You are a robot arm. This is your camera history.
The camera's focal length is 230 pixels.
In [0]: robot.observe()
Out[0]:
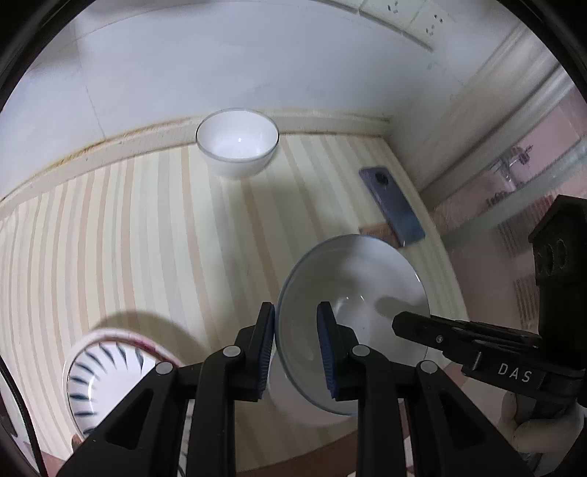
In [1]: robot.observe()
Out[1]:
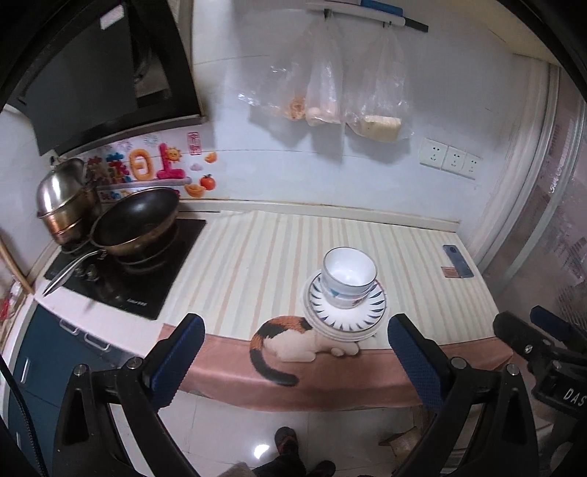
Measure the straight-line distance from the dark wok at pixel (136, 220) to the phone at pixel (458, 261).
1095 mm
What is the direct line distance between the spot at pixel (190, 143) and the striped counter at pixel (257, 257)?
430 mm
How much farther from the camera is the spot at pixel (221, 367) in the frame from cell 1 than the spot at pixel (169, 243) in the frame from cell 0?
148 mm
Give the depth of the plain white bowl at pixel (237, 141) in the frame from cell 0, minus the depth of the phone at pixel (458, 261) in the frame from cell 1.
-325 mm
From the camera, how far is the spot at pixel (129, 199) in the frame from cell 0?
248 mm
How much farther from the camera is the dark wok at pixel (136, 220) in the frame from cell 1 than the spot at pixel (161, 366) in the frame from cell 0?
539 mm
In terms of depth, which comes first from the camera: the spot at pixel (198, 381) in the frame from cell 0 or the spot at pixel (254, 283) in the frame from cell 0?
the spot at pixel (198, 381) in the frame from cell 0
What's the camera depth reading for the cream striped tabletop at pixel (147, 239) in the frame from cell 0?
240 mm
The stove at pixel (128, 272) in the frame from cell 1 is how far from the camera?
538 mm
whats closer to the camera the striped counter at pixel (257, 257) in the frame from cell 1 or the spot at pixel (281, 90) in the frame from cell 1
the spot at pixel (281, 90) in the frame from cell 1
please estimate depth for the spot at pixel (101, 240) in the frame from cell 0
219 mm
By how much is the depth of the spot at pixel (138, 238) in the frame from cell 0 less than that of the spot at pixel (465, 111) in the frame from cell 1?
217 mm
